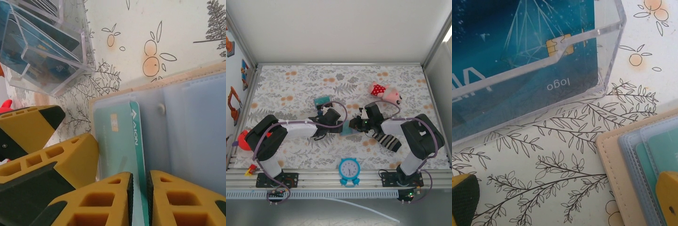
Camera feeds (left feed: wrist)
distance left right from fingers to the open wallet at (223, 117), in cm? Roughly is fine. Just about 3 cm to the right.
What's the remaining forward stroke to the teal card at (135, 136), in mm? Around 16 mm to go.
